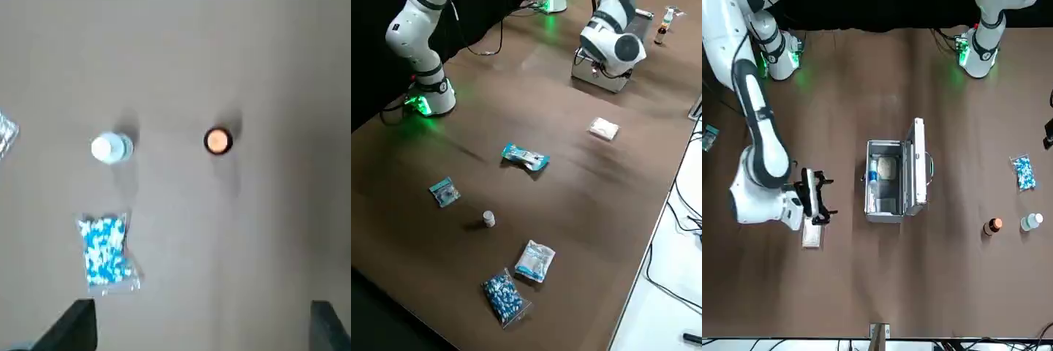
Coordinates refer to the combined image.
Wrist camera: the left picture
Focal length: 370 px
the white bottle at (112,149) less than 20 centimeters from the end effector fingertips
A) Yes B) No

B) No

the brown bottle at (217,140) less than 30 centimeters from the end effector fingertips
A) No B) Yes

A) No

